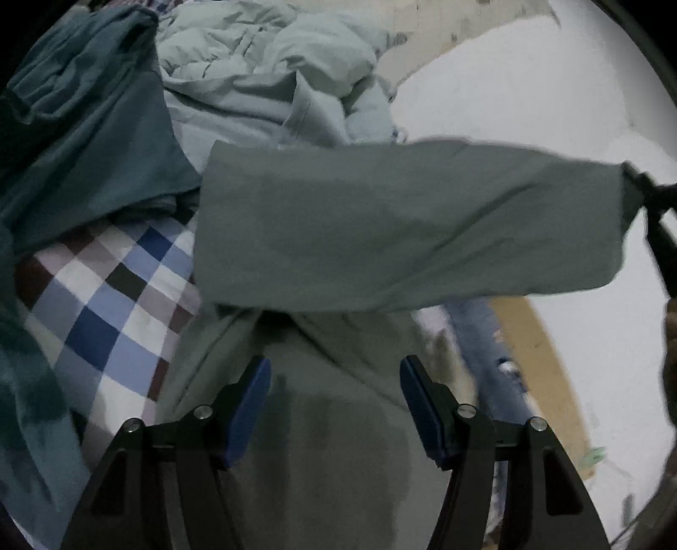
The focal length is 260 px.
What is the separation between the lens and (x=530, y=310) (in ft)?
3.225

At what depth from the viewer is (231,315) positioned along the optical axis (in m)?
0.144

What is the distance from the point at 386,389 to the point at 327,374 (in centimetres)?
10.3

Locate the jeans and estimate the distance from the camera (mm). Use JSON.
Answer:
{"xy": [487, 360], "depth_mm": 770}

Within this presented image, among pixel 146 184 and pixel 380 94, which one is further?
pixel 380 94

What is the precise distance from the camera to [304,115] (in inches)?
11.07

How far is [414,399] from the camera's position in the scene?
93mm

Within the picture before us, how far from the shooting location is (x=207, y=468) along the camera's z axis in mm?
49

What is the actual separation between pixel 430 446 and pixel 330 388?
5.80 inches

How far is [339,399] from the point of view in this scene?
21.1 centimetres

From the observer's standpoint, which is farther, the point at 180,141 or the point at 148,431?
the point at 180,141

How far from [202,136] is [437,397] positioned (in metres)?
0.333

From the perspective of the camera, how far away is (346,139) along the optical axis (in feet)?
1.134

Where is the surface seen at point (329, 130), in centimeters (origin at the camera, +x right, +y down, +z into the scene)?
(-0.5, -22.5, 31.1)

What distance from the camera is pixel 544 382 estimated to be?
2.546ft

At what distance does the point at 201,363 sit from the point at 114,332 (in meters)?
0.051

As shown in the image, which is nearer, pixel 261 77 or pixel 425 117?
pixel 261 77

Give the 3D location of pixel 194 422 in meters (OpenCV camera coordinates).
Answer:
(-0.042, 0.040, 0.064)

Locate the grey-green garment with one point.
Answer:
(406, 229)
